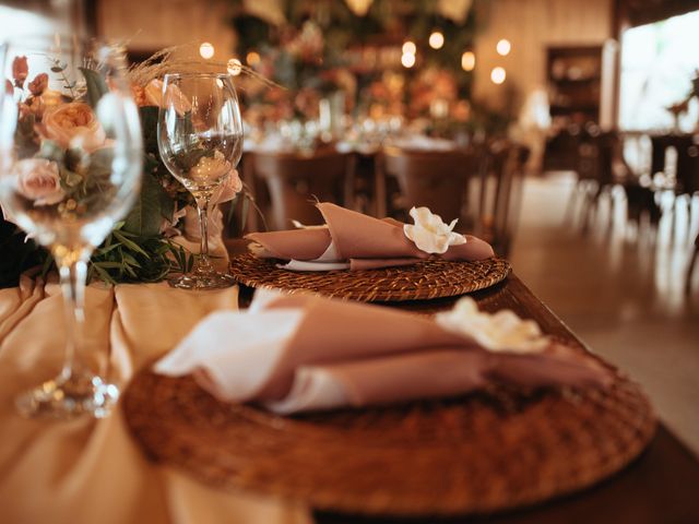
Q: Guess how far the wine glass at (201,152) is from the lens. No need to be exact.
A: Around 103 cm.
Q: Guess how far the rolled napkin at (367,355) is from the lens. No need to be exact.
A: Around 76 cm.
Q: Guess how far the round woven charger at (399,448) is from the lens. No need to be exact.
A: Around 70 cm.
Q: Guess how far the point at (99,265) is from the lens. No need to be exact.
A: Around 106 cm.
Q: Guess how far the point at (75,114) is from the lens. No need to be exact.
A: Around 87 cm.
Q: Guess how far the point at (235,369) is from the lens. No need to be exact.
A: Around 74 cm.
Q: Estimate how far from the lens the point at (603,396) is. No need to be exact.
A: Somewhere near 75 cm.
